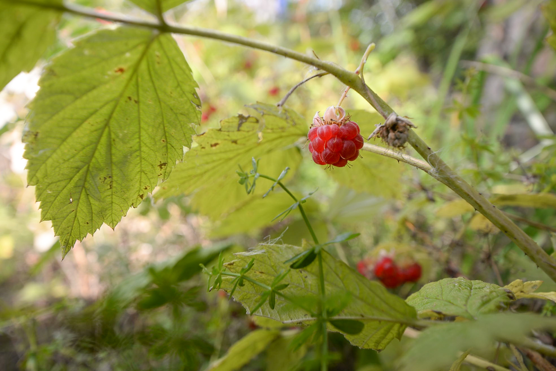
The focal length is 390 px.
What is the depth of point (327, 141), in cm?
10.2
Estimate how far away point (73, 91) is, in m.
0.100
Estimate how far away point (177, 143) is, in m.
0.107
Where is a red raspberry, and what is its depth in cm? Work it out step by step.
Pixel: (334, 138)
Edges: (328, 107), (340, 167)
Size in pixels = √((340 − 328)² + (167 − 107)²) = 61 px
Real size ≈ 1.6 cm
Distance = focal length × real size / size in pixels = 390 × 1.6 / 61 = 10.2 cm
